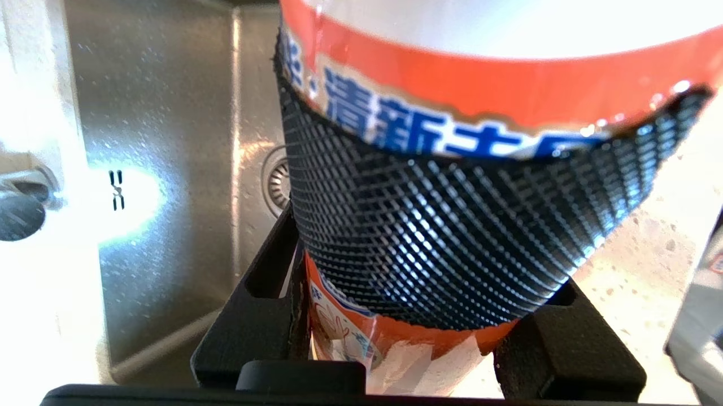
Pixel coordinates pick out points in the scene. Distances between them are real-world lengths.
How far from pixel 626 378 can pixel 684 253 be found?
11.1 cm

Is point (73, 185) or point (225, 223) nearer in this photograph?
point (73, 185)

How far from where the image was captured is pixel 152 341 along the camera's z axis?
483 millimetres

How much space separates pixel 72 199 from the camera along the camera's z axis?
38.4 cm

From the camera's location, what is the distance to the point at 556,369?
7.3cm

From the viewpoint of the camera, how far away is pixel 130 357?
1.520 feet

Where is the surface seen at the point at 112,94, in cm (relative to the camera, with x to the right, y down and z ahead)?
(-25.4, -11.4, 36.6)

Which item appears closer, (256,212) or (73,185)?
(73,185)

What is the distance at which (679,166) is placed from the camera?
14.2 centimetres

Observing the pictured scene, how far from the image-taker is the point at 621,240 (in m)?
0.157

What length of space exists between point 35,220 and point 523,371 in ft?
1.389

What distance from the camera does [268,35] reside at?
470 mm

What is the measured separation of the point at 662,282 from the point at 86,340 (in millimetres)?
587

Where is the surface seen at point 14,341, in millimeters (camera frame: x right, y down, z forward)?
(-443, 173, 459)

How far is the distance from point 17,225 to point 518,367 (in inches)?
16.58

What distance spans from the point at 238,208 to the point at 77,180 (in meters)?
0.196

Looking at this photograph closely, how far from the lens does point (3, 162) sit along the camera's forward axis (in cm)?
37.0

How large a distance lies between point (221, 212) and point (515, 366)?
485mm

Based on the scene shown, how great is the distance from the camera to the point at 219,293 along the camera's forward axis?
548mm

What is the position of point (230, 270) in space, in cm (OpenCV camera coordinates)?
(-20.0, 9.7, 55.2)
